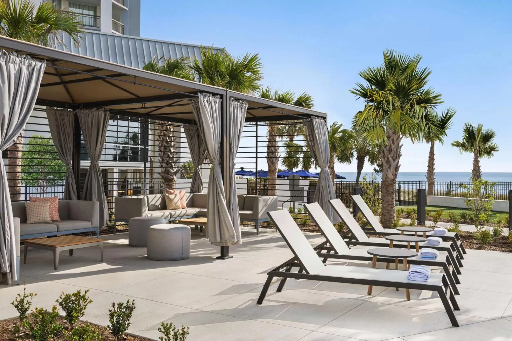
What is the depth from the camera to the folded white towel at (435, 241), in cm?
693.4
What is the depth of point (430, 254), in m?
5.83
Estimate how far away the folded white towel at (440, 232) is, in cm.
790.2
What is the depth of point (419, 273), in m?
4.68
